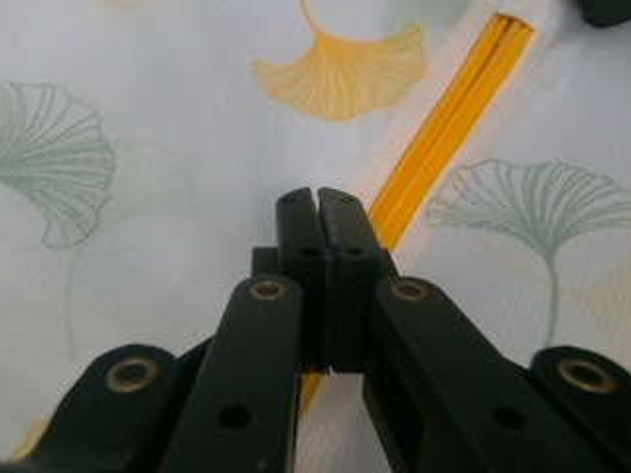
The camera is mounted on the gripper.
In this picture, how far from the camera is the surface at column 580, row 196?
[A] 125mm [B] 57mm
[A] 125mm
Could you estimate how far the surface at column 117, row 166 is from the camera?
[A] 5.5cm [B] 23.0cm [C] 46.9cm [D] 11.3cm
[D] 11.3cm
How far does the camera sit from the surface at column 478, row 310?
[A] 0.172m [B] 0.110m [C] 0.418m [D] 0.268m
[B] 0.110m
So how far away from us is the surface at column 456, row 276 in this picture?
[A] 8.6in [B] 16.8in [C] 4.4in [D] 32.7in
[C] 4.4in
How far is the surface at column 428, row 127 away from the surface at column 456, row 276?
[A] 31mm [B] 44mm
[B] 44mm
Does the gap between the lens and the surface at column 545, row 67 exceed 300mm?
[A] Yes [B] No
[B] No
